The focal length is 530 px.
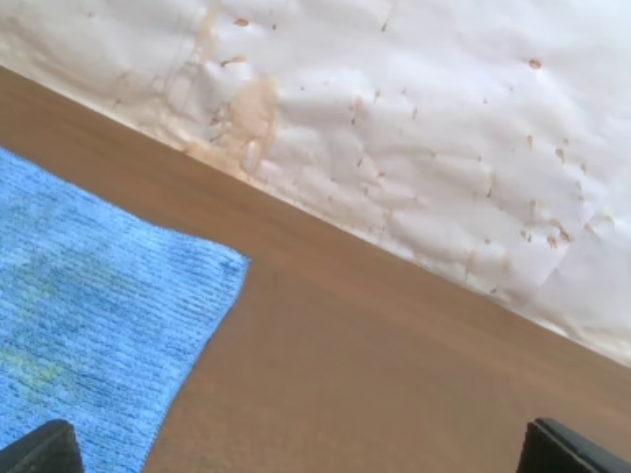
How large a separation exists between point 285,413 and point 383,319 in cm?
18.3

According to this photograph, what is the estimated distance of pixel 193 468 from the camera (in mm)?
278

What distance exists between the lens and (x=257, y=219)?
0.56 metres

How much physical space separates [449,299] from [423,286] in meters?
0.03

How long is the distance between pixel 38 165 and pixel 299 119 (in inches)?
10.76

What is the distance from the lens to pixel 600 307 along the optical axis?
2.122ft

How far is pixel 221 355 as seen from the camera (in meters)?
0.36

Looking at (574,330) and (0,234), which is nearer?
(0,234)

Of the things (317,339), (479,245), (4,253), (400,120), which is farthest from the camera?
(479,245)

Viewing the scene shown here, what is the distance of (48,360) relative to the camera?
0.29 m

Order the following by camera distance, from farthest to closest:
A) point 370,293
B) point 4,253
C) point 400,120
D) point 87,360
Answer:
point 400,120 → point 370,293 → point 4,253 → point 87,360

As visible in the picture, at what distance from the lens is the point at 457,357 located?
0.50 meters

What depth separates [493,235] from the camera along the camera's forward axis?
62.5 centimetres

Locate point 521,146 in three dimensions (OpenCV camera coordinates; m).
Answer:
(0.221, -0.096, 0.587)

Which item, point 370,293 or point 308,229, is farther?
point 308,229

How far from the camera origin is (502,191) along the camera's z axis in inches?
23.84

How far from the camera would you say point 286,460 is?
31.1 cm

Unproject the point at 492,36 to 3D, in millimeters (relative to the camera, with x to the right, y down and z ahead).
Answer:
(178, -201, 555)

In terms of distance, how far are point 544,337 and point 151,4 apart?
1.889ft

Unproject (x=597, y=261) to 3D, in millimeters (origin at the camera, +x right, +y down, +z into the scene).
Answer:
(323, 30, 626)

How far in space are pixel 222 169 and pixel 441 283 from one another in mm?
287

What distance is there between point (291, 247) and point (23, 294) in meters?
0.27

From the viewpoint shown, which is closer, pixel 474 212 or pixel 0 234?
pixel 0 234
